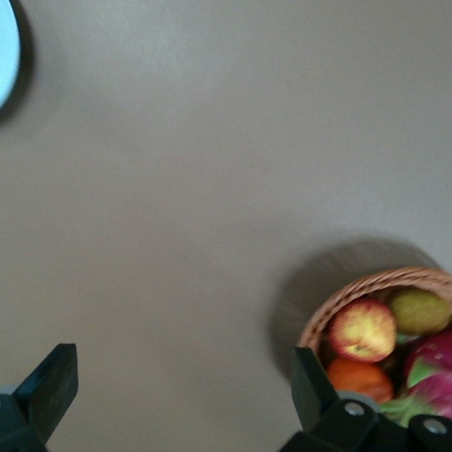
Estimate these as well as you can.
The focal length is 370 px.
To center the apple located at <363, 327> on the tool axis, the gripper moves 6.9 inches right and 2.4 inches down.
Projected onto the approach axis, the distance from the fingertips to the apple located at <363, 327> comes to 8.7 inches.
